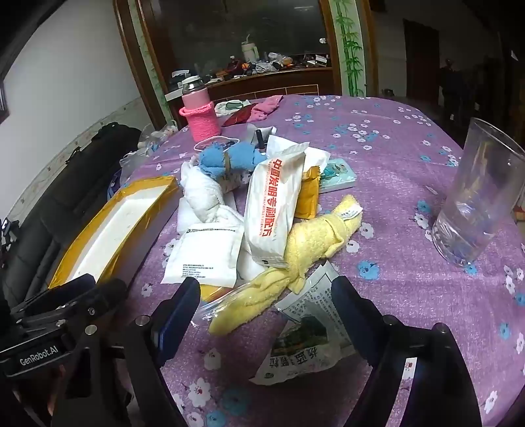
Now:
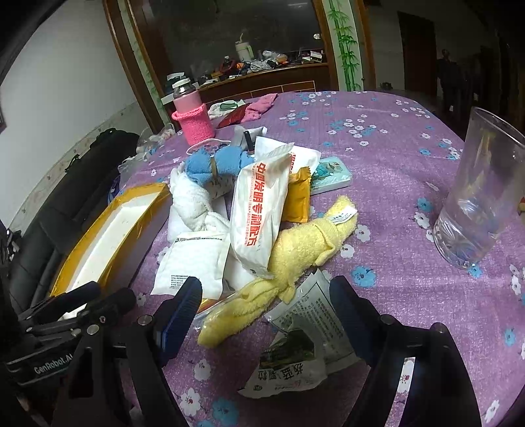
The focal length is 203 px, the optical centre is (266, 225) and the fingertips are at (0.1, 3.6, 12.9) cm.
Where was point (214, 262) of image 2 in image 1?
[227, 252]
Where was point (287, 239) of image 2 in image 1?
[300, 231]
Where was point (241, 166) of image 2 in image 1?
[255, 162]
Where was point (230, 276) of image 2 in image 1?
[241, 267]
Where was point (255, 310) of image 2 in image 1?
[267, 299]
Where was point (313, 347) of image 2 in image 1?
[325, 332]
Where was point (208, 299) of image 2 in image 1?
[221, 287]
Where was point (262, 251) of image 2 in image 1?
[278, 240]
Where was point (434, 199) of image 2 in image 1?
[433, 202]
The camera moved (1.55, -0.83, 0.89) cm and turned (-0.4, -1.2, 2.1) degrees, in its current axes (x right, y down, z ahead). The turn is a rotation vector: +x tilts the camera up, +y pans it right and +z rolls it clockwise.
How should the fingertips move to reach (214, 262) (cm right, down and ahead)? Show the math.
Match in image 1: (227, 252)
Lens distortion: too large to triangulate
Estimated depth ≈ 17.0 cm
Right of the camera ≈ -4.5 cm
Down from the camera ≈ 3.2 cm
Offset = (right, down, depth) - fingertips = (-4.5, 3.2, 17.0) - (0.1, 3.6, 12.9) = (-4.6, -0.4, 4.1) cm
If I closed now, would that point be between the fingertips? no
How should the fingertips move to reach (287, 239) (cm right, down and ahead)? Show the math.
Match in image 1: (300, 231)
Lens distortion: small
Corrected for the turn = (300, 231) rotated by (0.4, 1.2, -2.1) degrees = (305, 228)
Disparity in x = 305 - 287 = 18 px
Pixels from centre = 305 - 266 = 39 px
Depth = (focal length × move right - pixels from centre × move ahead) / disparity = (203 × 1.55 - 39 × 0.89) / 18 = (314.65 - 34.71) / 18 = 279.94 / 18 = 15.6 cm
Right of the camera = (x - centre x) × depth / focal length = (287 - 266) × 15.6 / 203 = 1.6 cm
Down from the camera = (y - centre y) × depth / focal length = (239 - 225) × 15.6 / 203 = 1.1 cm
Offset = (right, down, depth) - fingertips = (1.6, 1.1, 15.6) - (0.1, 3.6, 12.9) = (1.5, -2.5, 2.7) cm
If I closed now, would that point be between the fingertips? no
